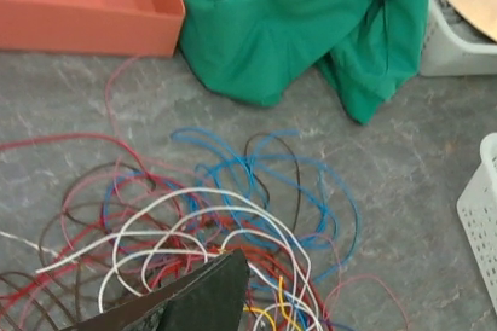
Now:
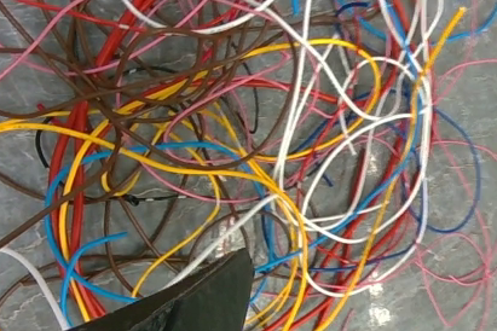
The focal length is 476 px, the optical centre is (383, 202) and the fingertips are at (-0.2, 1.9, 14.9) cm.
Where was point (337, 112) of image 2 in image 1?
out of view
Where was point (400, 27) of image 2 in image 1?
[288, 280]
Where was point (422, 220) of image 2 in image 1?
out of view
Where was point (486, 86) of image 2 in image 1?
[364, 292]
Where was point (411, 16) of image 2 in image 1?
[293, 271]
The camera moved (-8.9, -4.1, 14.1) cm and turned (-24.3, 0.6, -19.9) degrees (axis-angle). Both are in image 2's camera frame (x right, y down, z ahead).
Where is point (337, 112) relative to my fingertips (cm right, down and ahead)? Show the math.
Match in image 1: out of view, so can't triangulate
Depth ≈ 23.7 cm
Right of the camera = (x - centre x) · depth / focal length = (337 - 383) · 23.7 / 476 = -2.3 cm
Down from the camera = (y - centre y) · depth / focal length = (112 - 202) · 23.7 / 476 = -4.5 cm
Offset = (right, down, depth) - fingertips = (-2.3, -4.5, 23.7) - (-0.2, 1.9, 14.9) = (-2.1, -6.4, 8.8) cm
Would closing now pinch that exact spot? no
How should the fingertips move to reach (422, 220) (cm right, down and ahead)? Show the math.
Match in image 1: out of view, so can't triangulate
Depth ≈ 28.6 cm
Right of the camera = (x - centre x) · depth / focal length = (422 - 383) · 28.6 / 476 = 2.3 cm
Down from the camera = (y - centre y) · depth / focal length = (220 - 202) · 28.6 / 476 = 1.1 cm
Offset = (right, down, depth) - fingertips = (2.3, 1.1, 28.6) - (-0.2, 1.9, 14.9) = (2.5, -0.8, 13.7) cm
Would closing now pinch that exact spot? no
